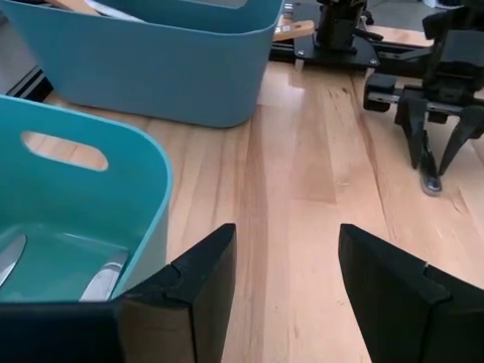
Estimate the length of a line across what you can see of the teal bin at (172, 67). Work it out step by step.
Actual size ≈ 23.2 cm
Opposite edges: (38, 63), (266, 63)
Apparent size = 266 − 38 = 228 px
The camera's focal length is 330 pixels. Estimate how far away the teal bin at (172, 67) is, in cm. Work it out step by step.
Depth = focal length × actual size / apparent size = 330 × 23.2 / 228 = 33.6 cm
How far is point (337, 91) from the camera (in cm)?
45.1
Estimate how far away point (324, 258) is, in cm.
27.3
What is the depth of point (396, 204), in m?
0.322
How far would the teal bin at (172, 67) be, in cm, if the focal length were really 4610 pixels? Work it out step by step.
Depth = focal length × actual size / apparent size = 4610 × 23.2 / 228 = 469.1 cm
